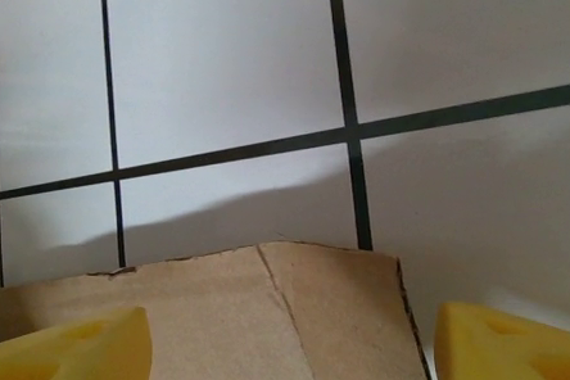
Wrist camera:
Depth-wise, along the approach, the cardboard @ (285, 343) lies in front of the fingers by 1.2 inches.
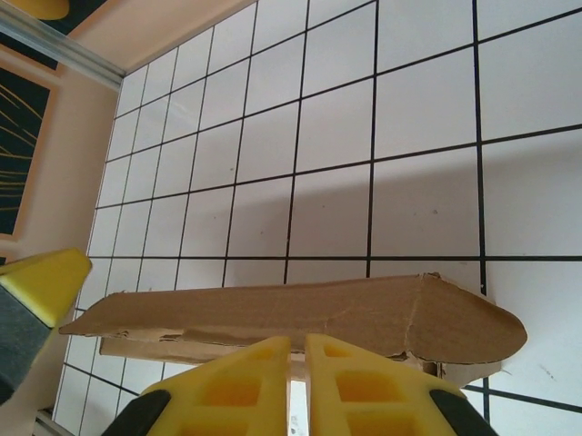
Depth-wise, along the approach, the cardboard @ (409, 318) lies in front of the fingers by 1.5 inches.
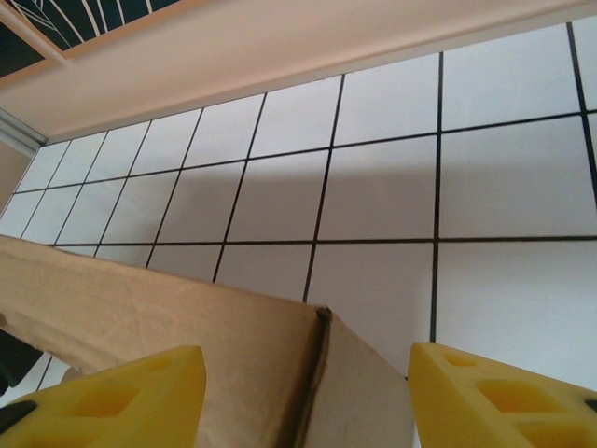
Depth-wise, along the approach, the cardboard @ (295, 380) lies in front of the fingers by 0.4 inches.
